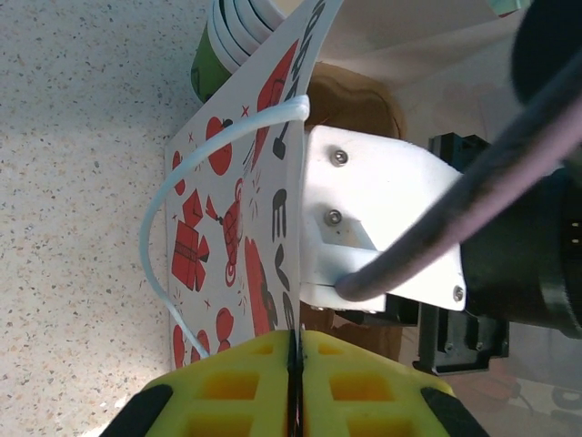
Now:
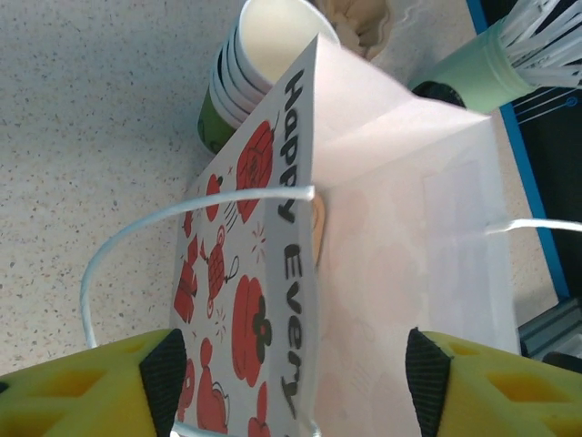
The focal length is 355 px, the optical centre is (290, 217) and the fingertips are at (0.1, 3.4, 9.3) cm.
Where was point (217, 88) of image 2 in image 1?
[218, 26]
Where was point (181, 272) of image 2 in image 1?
[176, 234]
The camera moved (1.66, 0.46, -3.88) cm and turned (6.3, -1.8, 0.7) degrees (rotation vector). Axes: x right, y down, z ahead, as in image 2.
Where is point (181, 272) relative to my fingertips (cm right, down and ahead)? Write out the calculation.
In image 1: (176, 234)
Lens distortion: small
Corrected for the turn = (176, 234) rotated by (-6.3, 1.8, -0.7) degrees = (187, 274)
Shift in x = 187 - 181 = 6 px, too small to triangulate
Depth ≈ 33.1 cm
Right of the camera = (x - centre x) * depth / focal length = (181 - 290) * 33.1 / 355 = -10.2 cm
Down from the camera = (y - centre y) * depth / focal length = (272 - 217) * 33.1 / 355 = 5.1 cm
Offset = (right, down, depth) - fingertips = (-10.2, 5.1, 33.1) - (0.1, 3.4, 9.3) = (-10.3, 1.7, 23.8) cm
Between the fingers? no
